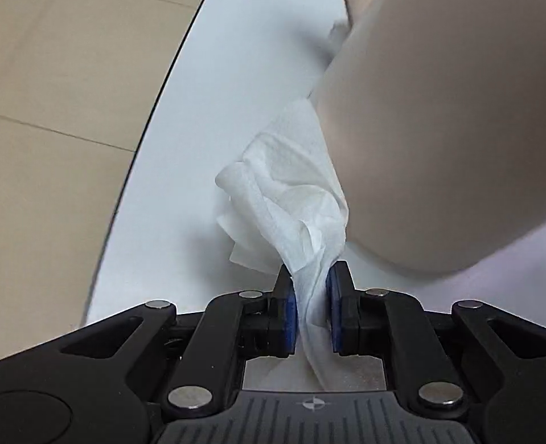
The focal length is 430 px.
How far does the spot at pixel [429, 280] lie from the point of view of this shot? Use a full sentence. The depth of the spot at pixel [429, 280] is 24.1cm.
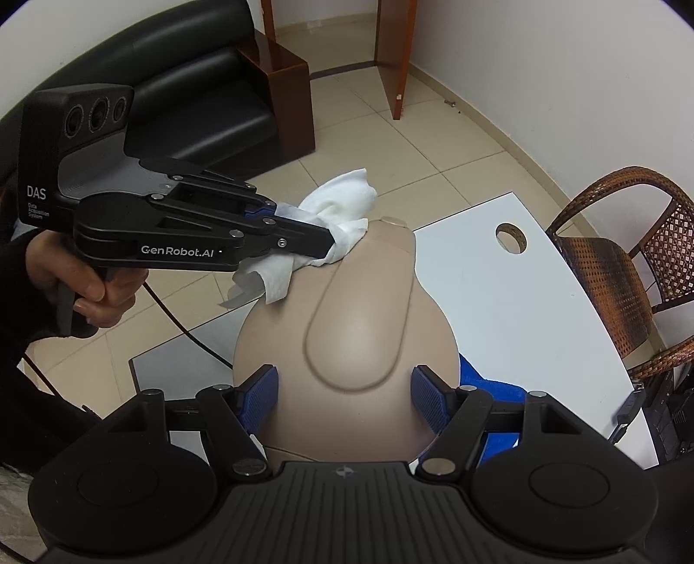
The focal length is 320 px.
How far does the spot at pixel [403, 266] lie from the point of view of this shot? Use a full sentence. The depth of the spot at pixel [403, 266] is 20.1cm.
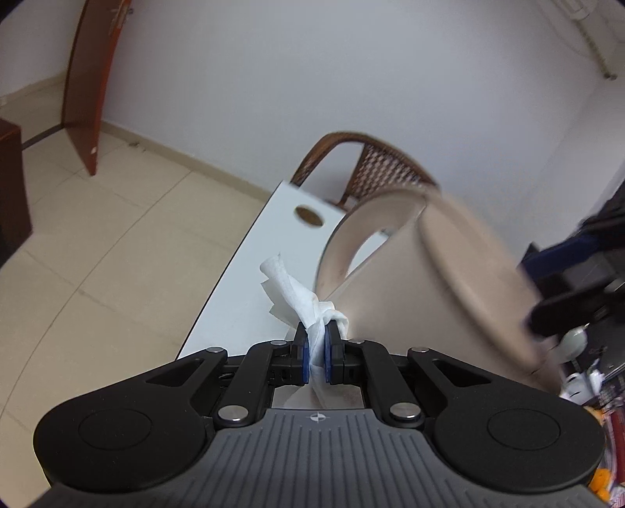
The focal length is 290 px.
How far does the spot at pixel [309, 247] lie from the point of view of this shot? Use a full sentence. The depth of the spot at pixel [309, 247] is 48.0cm.
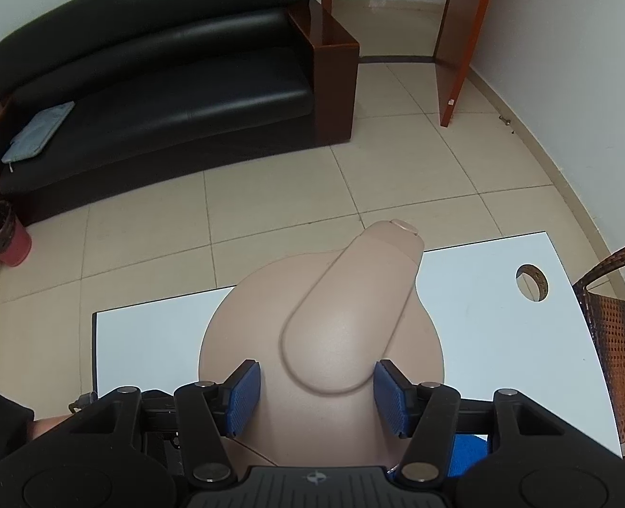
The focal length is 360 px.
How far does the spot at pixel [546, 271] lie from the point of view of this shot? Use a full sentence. The depth of the spot at pixel [546, 271] is 47.7cm.
